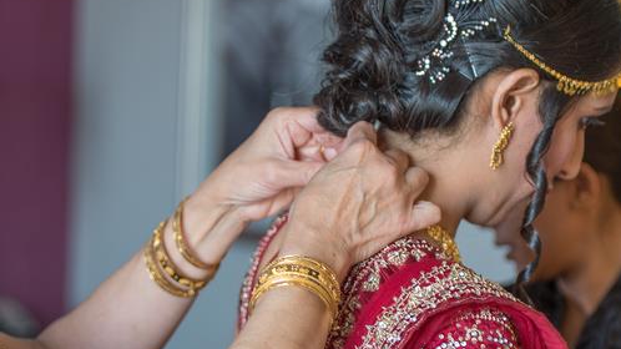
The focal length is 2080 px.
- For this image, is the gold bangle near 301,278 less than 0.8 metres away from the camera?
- no
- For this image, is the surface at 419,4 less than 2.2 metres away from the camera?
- yes
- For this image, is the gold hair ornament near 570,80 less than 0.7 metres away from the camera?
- no
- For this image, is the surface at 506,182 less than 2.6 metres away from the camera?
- yes
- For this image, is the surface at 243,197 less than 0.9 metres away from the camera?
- no
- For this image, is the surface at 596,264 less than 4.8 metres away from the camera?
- yes
